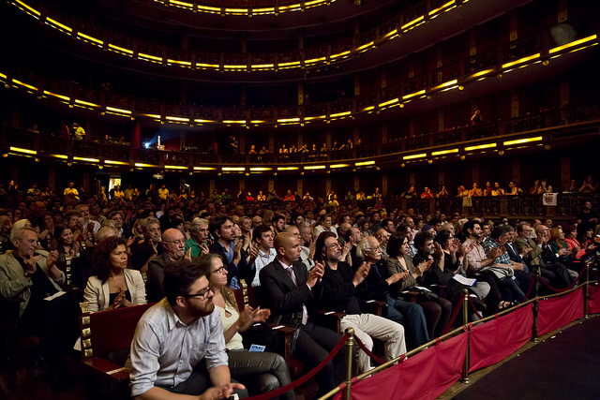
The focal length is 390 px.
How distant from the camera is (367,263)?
333 centimetres

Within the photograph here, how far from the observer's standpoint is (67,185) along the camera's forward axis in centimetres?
1727

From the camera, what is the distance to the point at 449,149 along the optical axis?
14.1 m

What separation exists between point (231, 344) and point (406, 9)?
621 inches

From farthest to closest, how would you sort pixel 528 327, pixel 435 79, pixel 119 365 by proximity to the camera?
1. pixel 435 79
2. pixel 528 327
3. pixel 119 365

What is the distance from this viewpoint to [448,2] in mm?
13133

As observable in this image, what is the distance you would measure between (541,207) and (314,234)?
25.1 feet

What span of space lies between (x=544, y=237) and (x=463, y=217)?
3569 millimetres

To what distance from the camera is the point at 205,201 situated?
13.5 m

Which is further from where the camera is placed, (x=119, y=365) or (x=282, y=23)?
(x=282, y=23)

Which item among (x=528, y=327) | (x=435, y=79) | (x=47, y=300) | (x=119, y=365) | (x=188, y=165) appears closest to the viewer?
(x=119, y=365)

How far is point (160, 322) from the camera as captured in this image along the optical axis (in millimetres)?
1819

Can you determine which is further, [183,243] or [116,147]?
[116,147]

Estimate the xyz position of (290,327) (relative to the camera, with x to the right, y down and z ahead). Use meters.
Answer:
(-0.07, 0.89, 2.73)

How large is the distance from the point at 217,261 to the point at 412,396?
5.37ft

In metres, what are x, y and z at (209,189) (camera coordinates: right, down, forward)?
(-4.82, -0.55, 20.73)

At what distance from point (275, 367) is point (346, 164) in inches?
633

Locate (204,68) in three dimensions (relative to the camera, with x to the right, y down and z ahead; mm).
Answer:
(-4549, -6275, 18609)

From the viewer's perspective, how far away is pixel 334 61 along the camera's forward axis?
17844 millimetres

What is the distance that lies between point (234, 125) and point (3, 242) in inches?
603

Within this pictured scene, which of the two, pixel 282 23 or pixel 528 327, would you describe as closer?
pixel 528 327

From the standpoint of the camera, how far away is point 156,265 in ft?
10.5

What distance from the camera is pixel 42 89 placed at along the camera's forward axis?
568 inches
